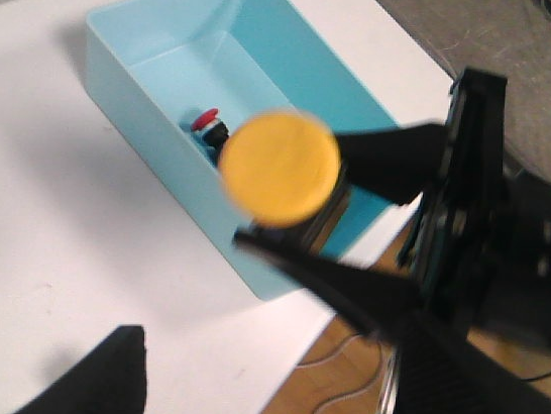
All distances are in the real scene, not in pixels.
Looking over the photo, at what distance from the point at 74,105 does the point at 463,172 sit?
17.91 inches

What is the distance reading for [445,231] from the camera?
7.68 inches

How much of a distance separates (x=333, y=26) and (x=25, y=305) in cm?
59.9

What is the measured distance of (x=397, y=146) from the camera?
21.2 cm

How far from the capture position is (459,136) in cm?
21.2

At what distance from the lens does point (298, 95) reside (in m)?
0.661

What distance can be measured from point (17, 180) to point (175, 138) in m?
0.157

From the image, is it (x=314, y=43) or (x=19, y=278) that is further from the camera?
(x=314, y=43)

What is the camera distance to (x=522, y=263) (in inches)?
7.14

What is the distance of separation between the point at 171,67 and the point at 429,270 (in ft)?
1.629

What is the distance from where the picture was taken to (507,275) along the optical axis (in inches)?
7.14

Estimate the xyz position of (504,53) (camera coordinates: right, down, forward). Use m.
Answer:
(0.485, -0.326, 1.038)

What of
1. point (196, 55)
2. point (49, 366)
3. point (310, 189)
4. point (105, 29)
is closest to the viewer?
point (310, 189)

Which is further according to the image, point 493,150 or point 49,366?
point 49,366

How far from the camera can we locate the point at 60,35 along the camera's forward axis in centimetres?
55.9

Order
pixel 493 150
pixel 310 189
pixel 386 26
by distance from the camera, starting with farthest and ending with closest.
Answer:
pixel 386 26, pixel 493 150, pixel 310 189

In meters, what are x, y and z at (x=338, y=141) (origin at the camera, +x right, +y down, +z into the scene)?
(0.028, -0.028, 0.214)

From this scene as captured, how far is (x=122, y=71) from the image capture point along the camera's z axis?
0.466 metres

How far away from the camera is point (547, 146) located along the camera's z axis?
95.2 cm

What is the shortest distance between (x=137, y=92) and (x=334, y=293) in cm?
34.3

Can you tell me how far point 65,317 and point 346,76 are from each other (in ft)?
1.312

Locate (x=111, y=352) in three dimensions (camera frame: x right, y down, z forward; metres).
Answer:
(-0.030, 0.026, 0.092)

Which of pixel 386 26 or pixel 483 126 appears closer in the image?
pixel 483 126
